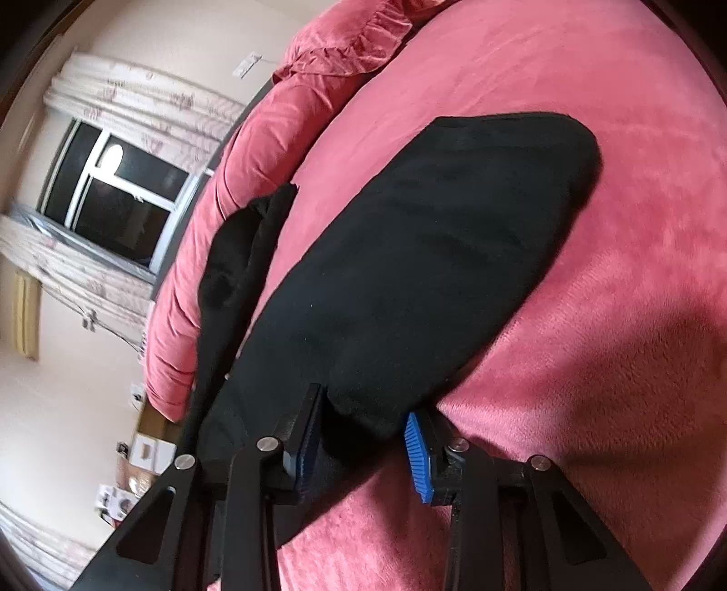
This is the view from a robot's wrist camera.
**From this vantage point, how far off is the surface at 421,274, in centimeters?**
Approx. 11.6cm.

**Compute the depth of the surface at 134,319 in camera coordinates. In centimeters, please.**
Approx. 154.1cm.

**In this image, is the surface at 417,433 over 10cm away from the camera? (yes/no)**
No.

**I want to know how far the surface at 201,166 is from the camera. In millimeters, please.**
Approx. 1410mm.

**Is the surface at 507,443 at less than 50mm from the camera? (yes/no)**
No.

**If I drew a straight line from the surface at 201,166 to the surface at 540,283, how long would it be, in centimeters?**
Approx. 197.8cm.

